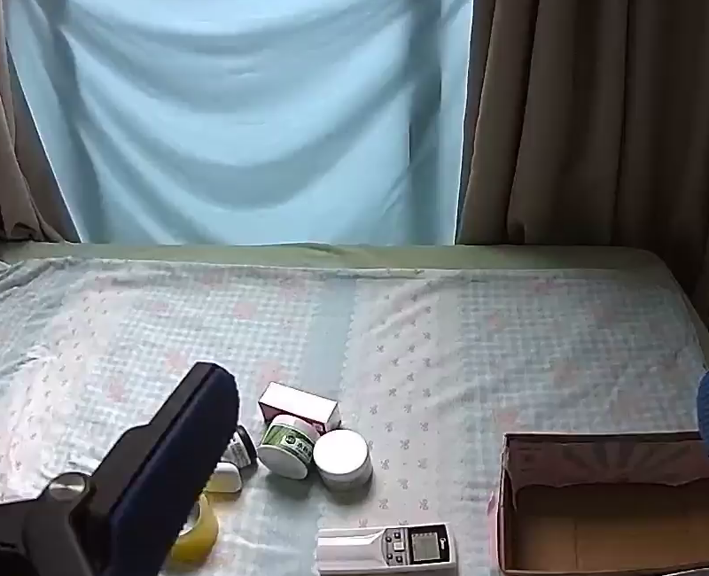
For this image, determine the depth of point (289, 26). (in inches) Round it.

42 inches

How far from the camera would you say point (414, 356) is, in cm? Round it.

83 centimetres

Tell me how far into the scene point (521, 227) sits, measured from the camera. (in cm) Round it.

106 centimetres

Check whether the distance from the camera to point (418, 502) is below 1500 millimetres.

yes

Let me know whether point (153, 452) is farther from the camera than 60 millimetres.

yes

